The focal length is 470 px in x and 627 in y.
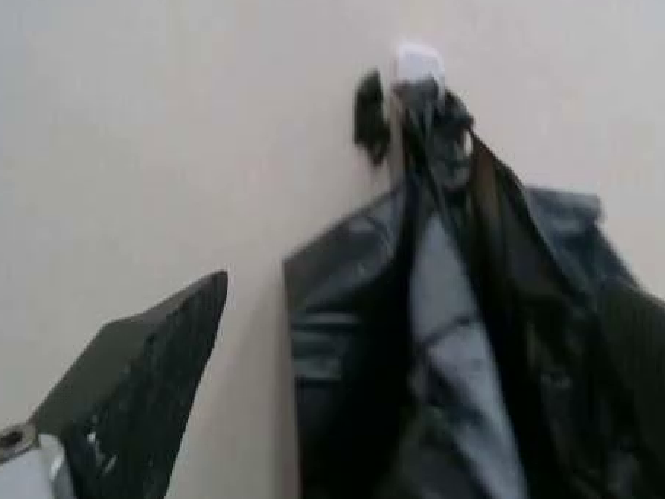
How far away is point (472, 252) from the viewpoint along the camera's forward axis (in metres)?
0.415

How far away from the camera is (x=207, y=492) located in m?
0.370

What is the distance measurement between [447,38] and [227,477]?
14.36 inches

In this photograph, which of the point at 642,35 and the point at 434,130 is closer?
the point at 434,130

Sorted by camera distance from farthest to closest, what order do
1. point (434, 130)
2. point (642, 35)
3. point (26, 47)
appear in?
point (642, 35) → point (434, 130) → point (26, 47)

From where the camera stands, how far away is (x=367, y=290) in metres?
0.361

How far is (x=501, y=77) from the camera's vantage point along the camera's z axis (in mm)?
497

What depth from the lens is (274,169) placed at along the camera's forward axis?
396 mm

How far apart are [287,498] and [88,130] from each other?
0.260 metres

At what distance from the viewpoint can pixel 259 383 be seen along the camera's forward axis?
0.389m

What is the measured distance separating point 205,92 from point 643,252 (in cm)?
56.2

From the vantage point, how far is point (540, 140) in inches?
20.50

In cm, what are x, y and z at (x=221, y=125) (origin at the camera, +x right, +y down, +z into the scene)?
(-8.4, -7.1, 38.0)

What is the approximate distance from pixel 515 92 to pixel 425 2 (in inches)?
5.06

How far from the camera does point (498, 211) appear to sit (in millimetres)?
406

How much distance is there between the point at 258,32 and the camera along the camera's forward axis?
0.392 m

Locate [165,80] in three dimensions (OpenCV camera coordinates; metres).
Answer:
(-0.121, -0.092, 0.364)

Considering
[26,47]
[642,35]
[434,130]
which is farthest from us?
[642,35]

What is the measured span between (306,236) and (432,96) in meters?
0.147

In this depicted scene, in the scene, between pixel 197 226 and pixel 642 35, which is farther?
pixel 642 35

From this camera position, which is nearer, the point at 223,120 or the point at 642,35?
the point at 223,120

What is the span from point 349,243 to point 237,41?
14.8 centimetres

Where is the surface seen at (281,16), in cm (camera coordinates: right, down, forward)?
(-4.0, -14.1, 40.0)
